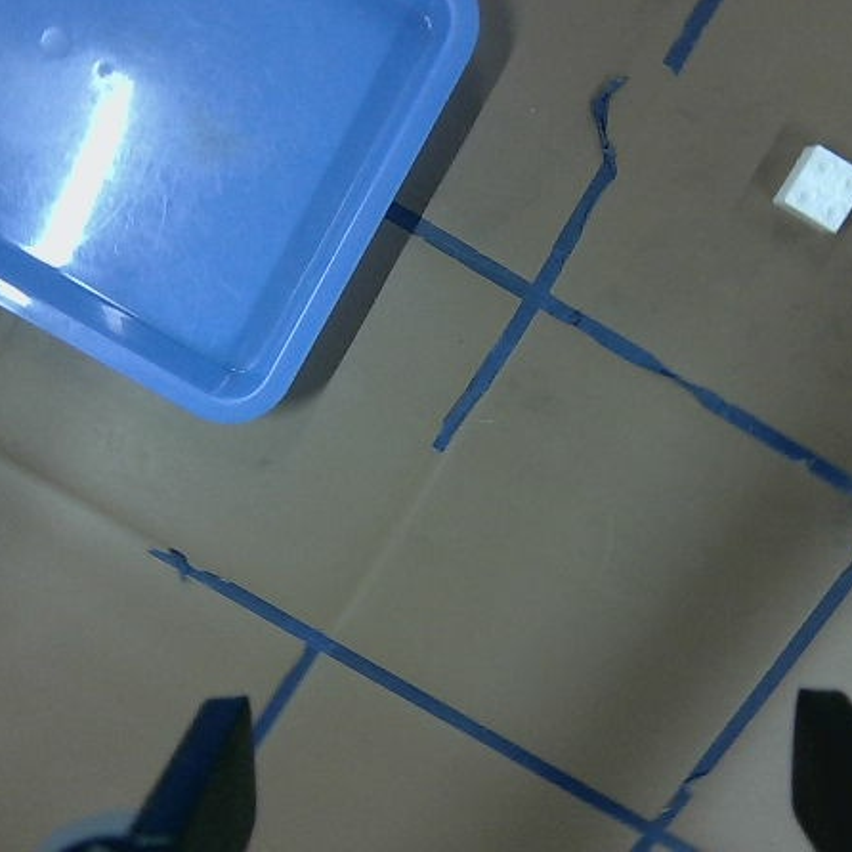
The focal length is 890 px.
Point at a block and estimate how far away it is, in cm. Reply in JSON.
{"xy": [824, 184], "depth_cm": 44.6}
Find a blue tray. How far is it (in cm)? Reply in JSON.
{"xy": [149, 140], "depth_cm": 47.5}
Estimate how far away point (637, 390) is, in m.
0.490
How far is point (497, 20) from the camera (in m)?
0.456
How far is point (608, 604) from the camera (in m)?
0.515
